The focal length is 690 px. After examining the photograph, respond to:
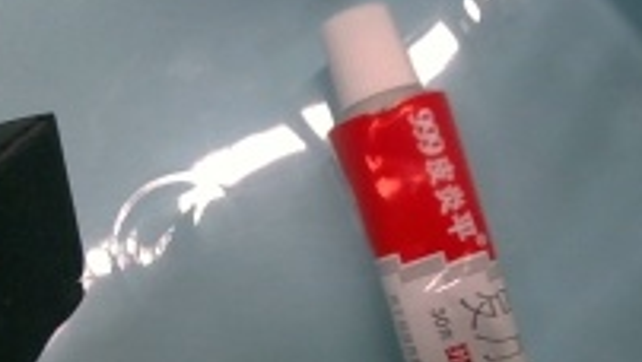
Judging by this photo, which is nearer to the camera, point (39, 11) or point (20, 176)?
point (20, 176)

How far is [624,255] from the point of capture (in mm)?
126

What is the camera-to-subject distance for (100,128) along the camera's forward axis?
134mm

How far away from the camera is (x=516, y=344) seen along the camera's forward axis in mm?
106

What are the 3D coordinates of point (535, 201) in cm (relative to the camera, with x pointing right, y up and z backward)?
(4.1, -0.4, -12.9)

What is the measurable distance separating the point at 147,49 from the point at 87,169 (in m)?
0.026

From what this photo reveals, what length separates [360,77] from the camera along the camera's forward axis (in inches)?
4.50

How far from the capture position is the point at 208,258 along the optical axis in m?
0.129

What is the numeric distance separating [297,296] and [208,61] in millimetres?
48

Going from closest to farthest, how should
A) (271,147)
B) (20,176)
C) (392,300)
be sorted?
(20,176)
(392,300)
(271,147)

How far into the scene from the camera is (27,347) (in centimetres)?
7.7

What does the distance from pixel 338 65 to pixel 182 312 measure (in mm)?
53

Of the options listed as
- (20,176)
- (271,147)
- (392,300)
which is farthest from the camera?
(271,147)

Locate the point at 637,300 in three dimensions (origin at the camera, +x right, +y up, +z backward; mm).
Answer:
(60, -22, -125)

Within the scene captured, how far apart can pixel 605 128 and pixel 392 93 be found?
0.155 ft

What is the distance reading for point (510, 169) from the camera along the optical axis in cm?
13.0

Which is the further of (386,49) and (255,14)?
(255,14)

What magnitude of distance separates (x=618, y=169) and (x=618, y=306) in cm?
2.6

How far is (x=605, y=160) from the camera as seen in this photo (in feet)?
0.425

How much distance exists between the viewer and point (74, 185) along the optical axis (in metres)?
0.132

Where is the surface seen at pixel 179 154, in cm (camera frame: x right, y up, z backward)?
(-2.6, 0.5, -13.2)

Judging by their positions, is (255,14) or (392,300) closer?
(392,300)

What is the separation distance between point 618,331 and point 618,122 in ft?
0.132
